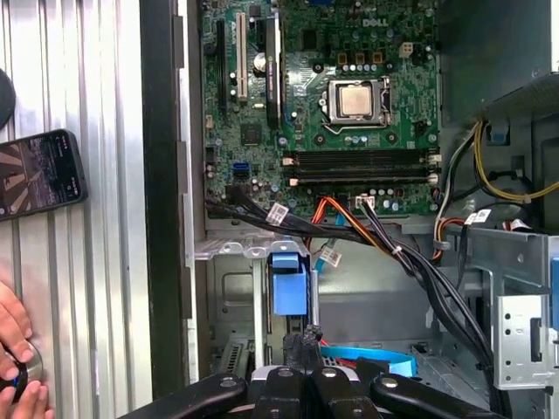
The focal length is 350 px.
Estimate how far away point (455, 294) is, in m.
0.28
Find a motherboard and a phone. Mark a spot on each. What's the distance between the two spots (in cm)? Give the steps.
Motherboard: pixel (320, 106), depth ~ 35.9 cm
Phone: pixel (41, 169), depth ~ 35.9 cm
Gap in the image plane ~ 30.0 cm
Depth gap = 35.9 - 35.9 = 0.0 cm
Distance = sqrt(gap in the image plane**2 + depth gap**2) = sqrt(30.0**2 + 0.0**2) = 30.0 cm
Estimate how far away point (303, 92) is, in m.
0.36
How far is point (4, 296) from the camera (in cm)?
36.5
